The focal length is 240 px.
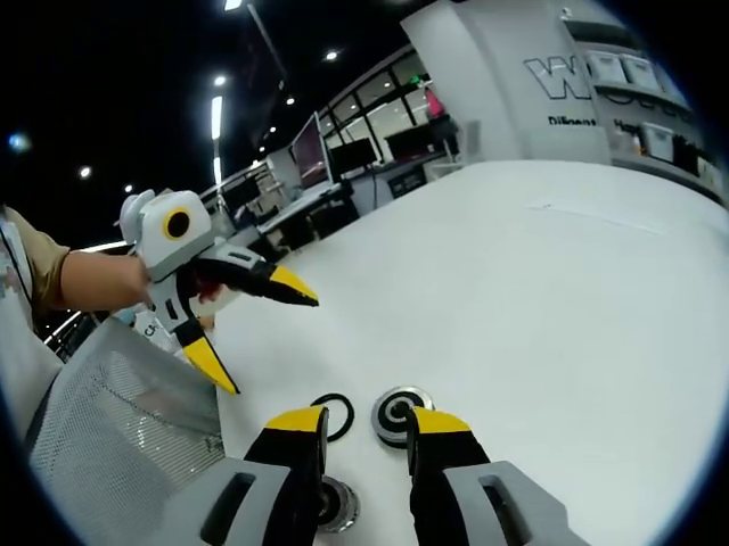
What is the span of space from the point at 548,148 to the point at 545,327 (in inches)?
42.06

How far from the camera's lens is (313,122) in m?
0.567

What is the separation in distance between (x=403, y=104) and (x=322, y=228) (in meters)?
2.250

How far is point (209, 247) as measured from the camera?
0.650 feet

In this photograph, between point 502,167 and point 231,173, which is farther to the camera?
point 231,173

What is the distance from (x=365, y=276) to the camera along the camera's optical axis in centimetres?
35.5

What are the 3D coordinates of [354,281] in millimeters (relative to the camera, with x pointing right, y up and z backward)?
(-20, 10, -356)

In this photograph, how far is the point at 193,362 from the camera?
12.8 centimetres

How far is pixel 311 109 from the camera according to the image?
3.360 meters

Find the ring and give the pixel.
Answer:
[334,400]

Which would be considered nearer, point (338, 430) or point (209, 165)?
point (338, 430)

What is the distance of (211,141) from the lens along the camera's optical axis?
2641 millimetres

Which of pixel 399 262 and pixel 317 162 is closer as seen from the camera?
pixel 399 262

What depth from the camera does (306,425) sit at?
84 mm

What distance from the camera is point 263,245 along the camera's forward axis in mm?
3323

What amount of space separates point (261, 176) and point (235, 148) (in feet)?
2.684

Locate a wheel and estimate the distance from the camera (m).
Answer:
(401,407), 0.142 m

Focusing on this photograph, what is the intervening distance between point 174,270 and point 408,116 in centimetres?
373.2

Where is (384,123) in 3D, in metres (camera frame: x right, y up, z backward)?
(0.259, 2.623, -3.180)
